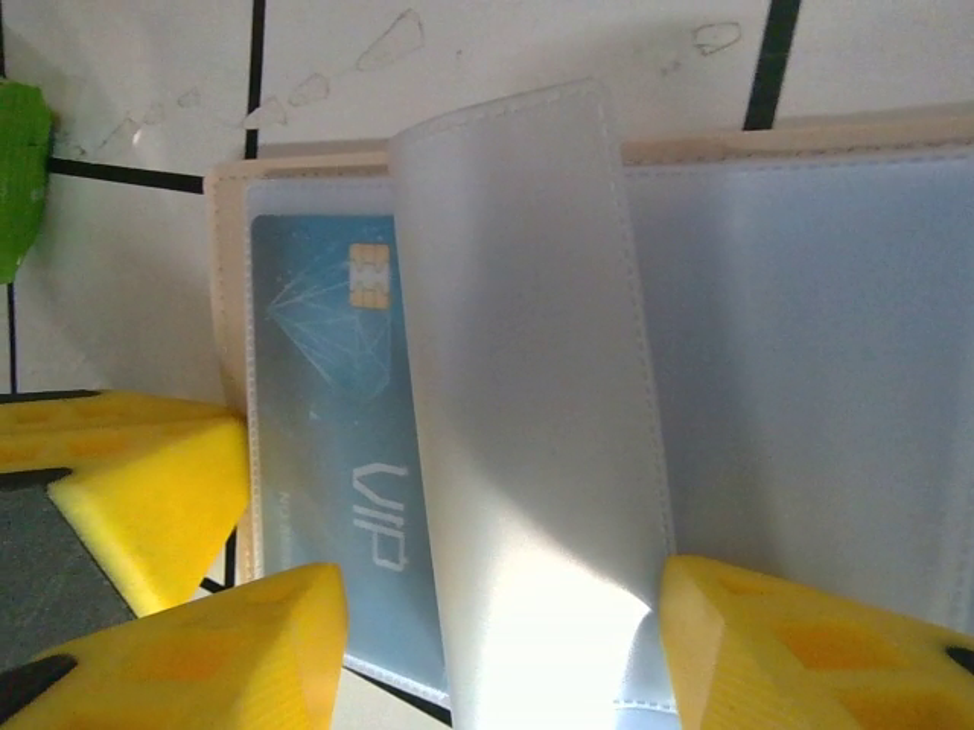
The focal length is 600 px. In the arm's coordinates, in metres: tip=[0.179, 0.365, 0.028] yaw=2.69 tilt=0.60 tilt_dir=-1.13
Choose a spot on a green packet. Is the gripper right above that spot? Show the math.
Green packet: at (25, 114)
Spot straight below the gripper: (500, 592)
Error right in the picture: about -0.133 m
Error up in the picture: about 0.096 m
Picture right, in the arm's axes = (cos(yaw), sin(yaw)) = (cos(2.69), sin(2.69)) = (-0.900, 0.436)
Picture up, in the arm's axes = (-sin(yaw), cos(yaw)) = (-0.436, -0.900)
Move = error right * picture right + error up * picture up = -0.133 * (-0.900, 0.436) + 0.096 * (-0.436, -0.900) = (0.078, -0.144) m
Target = tip + move = (0.179, 0.365) + (0.078, -0.144) = (0.257, 0.221) m
Distance to move = sqrt(0.078^2 + (-0.144)^2) = 0.164 m
Lined up (within 0.02 m)? 0.164 >= 0.02, so no
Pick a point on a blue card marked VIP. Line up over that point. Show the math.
Blue card marked VIP: at (337, 425)
Spot straight below the gripper: (500, 592)
Error right in the picture: about -0.037 m
Error up in the picture: about 0.023 m
Picture right, in the arm's axes = (cos(yaw), sin(yaw)) = (cos(2.69), sin(2.69)) = (-0.900, 0.436)
Picture up, in the arm's axes = (-sin(yaw), cos(yaw)) = (-0.436, -0.900)
Move = error right * picture right + error up * picture up = -0.037 * (-0.900, 0.436) + 0.023 * (-0.436, -0.900) = (0.023, -0.037) m
Target = tip + move = (0.179, 0.365) + (0.023, -0.037) = (0.202, 0.328) m
Distance to move = sqrt(0.023^2 + (-0.037)^2) = 0.044 m
Already lined up (within 0.02 m)? 0.044 >= 0.02, so no
